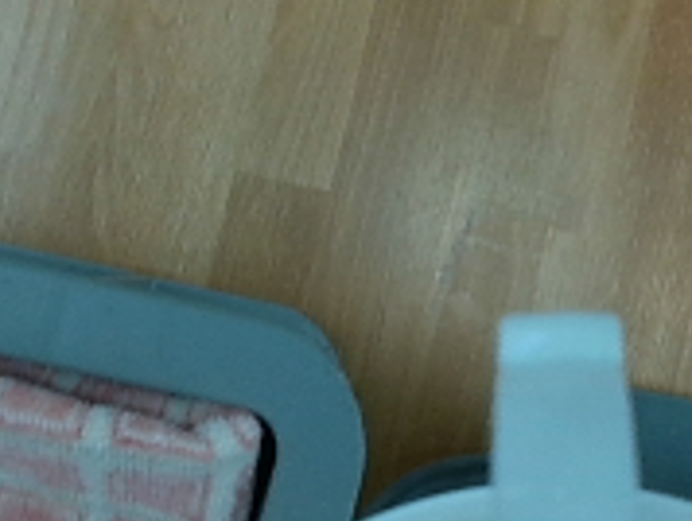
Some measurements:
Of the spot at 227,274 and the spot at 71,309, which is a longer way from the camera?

spot at 227,274

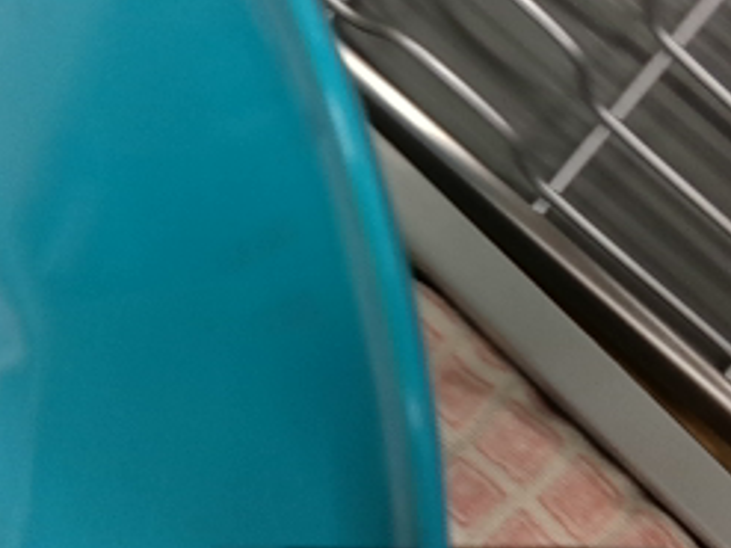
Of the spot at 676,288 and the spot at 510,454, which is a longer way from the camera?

spot at 676,288

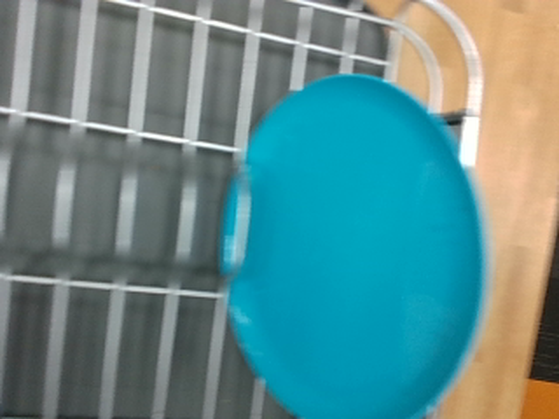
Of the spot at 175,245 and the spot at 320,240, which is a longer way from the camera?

spot at 175,245

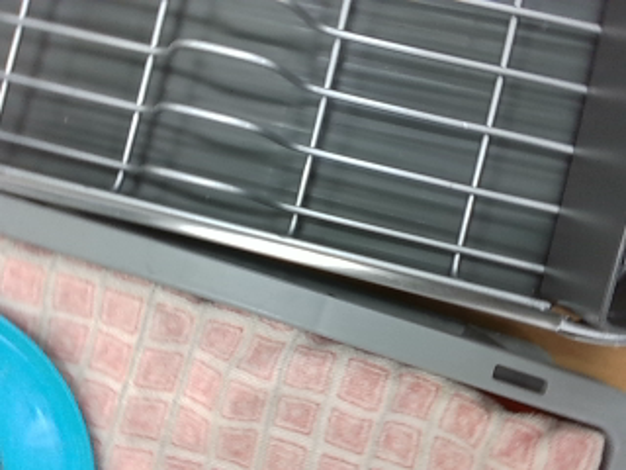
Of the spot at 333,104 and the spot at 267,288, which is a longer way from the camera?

spot at 333,104

